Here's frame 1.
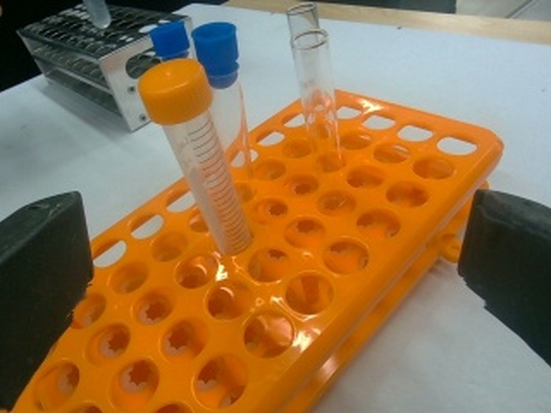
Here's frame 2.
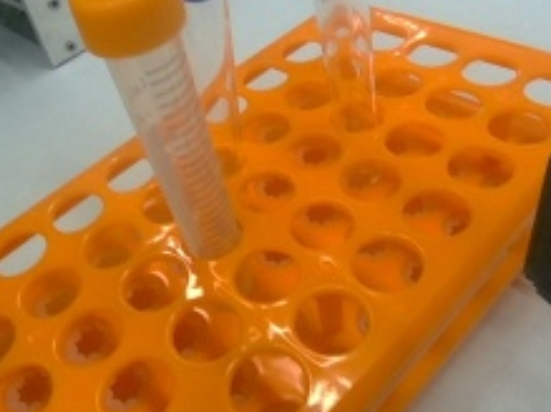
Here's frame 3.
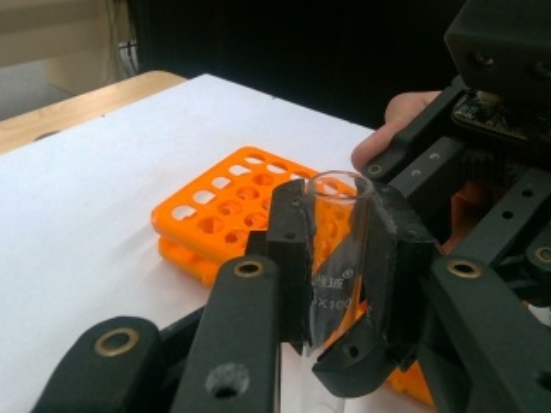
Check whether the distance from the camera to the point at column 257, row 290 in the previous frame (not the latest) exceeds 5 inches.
yep
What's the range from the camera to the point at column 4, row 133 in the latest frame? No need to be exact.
17 inches
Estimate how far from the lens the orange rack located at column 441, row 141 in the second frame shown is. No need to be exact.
7 inches
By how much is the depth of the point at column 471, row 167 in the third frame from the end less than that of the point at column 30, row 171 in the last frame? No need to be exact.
7 inches
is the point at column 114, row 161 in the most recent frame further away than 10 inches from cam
yep
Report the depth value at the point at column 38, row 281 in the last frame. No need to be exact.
10 inches
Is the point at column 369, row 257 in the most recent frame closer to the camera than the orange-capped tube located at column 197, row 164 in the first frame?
yep
